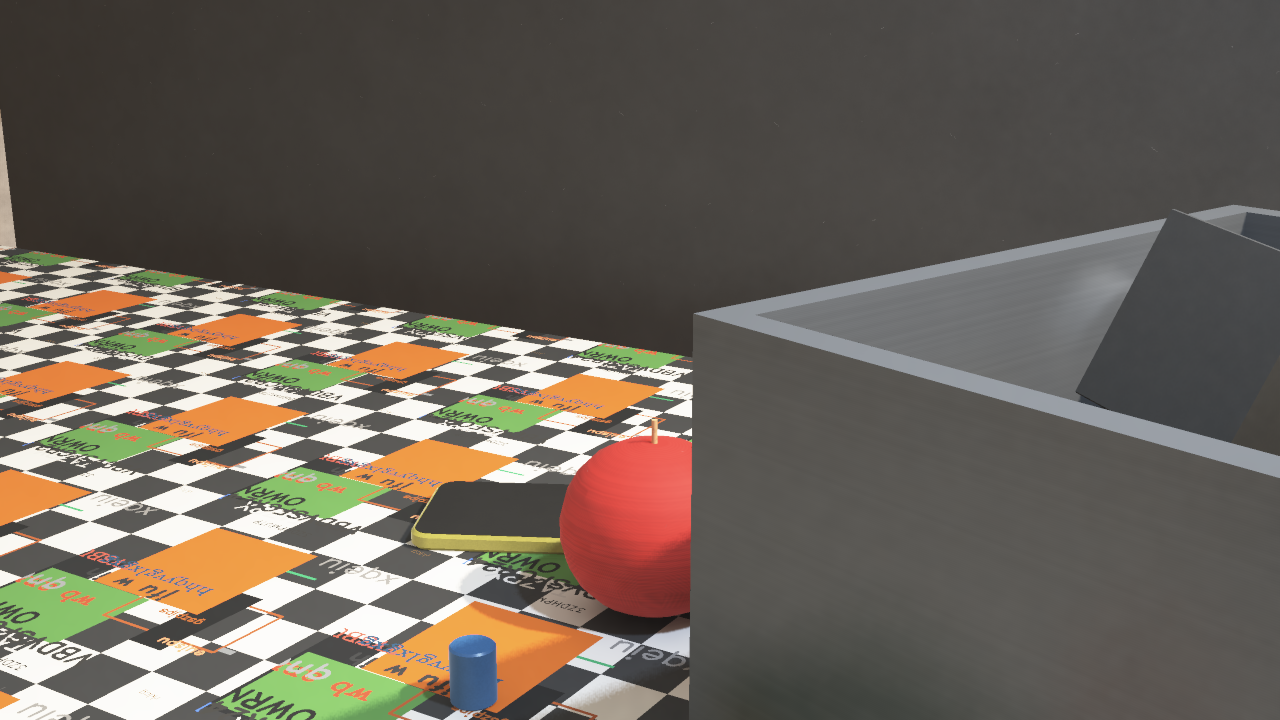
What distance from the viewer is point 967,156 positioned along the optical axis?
961mm

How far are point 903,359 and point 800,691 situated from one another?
0.346 ft

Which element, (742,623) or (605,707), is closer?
(742,623)

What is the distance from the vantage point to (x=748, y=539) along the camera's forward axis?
425mm

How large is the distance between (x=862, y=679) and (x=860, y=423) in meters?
0.072

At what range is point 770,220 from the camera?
3.441 ft

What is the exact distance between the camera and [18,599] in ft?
2.086

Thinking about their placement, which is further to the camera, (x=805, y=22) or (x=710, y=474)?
(x=805, y=22)

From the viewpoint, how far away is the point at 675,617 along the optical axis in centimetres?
61.9

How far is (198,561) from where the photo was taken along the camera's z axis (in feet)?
2.216

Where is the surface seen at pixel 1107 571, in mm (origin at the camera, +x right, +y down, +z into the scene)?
(105, 48, 330)

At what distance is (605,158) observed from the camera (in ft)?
3.644

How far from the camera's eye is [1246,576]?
0.303 meters

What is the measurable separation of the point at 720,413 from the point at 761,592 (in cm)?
5.3

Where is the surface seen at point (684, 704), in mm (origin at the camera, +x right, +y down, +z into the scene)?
(17, 129, 547)

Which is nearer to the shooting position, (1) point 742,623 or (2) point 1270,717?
(2) point 1270,717

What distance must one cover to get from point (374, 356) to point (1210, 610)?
0.771 m
